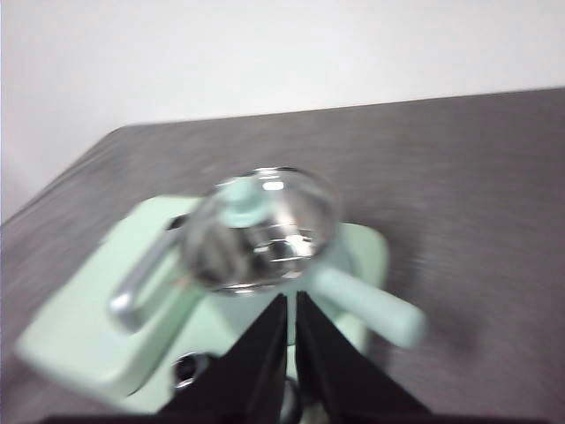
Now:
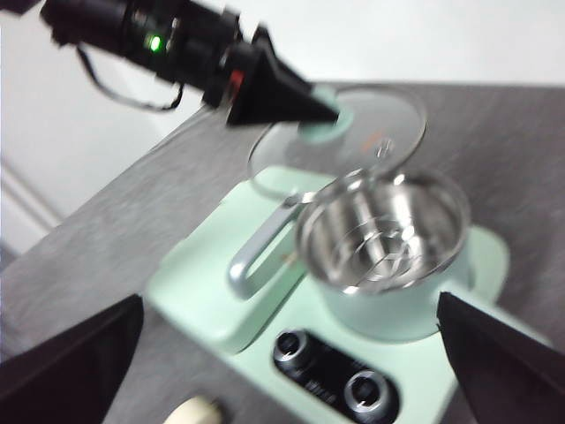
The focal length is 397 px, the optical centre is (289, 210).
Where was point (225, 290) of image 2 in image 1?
[112, 327]
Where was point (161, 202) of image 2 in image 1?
[37, 257]
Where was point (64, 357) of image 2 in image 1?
on the gripper
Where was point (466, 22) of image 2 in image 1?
[326, 56]
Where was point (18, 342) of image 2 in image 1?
out of view
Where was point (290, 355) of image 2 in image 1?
[188, 379]
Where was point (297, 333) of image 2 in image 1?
[195, 356]
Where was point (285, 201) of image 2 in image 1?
[172, 225]
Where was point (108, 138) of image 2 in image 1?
out of view
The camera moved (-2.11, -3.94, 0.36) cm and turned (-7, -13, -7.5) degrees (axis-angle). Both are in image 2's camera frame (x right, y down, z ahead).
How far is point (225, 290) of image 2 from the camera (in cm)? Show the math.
In image 1: (112, 327)
Lens distortion: small
With the camera's turn undone = (112, 327) rotated by (7, 13, 7.5) degrees = (205, 253)
Disparity in y = 253 − 290 = -37 px
Pixels from centre = 253 − 210 = 43 px
Depth = (focal length × move down − pixels from centre × move ahead) ÷ disparity = (397 × (-3.94) − 43 × 0.36) ÷ (-37) = (-1564.18 − 15.48) ÷ (-37) = -1579.66 ÷ (-37) = 42.7 cm
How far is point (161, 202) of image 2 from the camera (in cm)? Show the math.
In image 1: (37, 257)
Lens distortion: small
With the camera's turn undone = (37, 257) rotated by (7, 13, 7.5) degrees = (149, 182)
Disparity in y = 182 − 202 = -20 px
Pixels from centre = 182 − 210 = -28 px
Depth = (focal length × move down − pixels from centre × move ahead) ÷ disparity = (397 × (-3.94) − (-28) × 0.36) ÷ (-20) = (-1564.18 − (-10.08)) ÷ (-20) = -1554.1 ÷ (-20) = 77.7 cm
